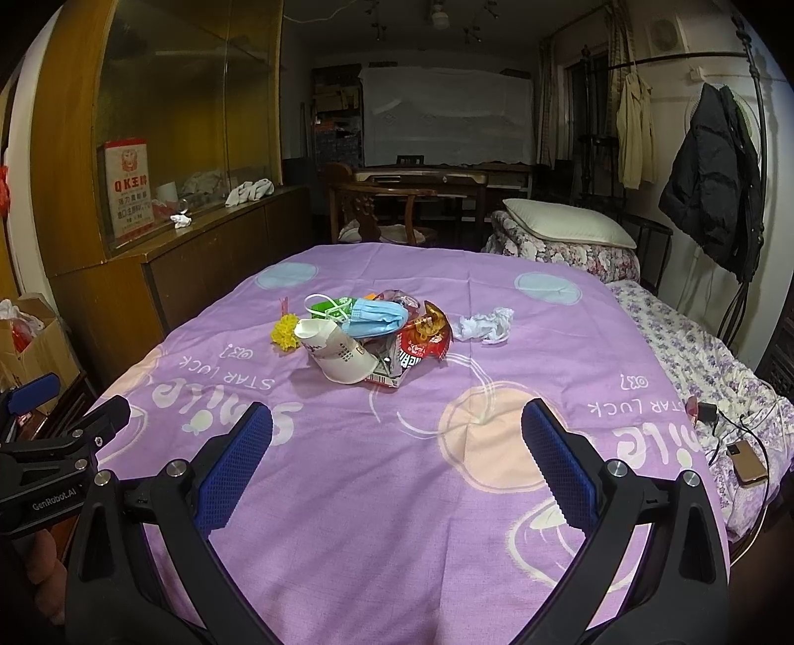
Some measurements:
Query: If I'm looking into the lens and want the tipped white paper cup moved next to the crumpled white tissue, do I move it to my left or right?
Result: Left
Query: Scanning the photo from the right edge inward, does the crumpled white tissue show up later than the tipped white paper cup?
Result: No
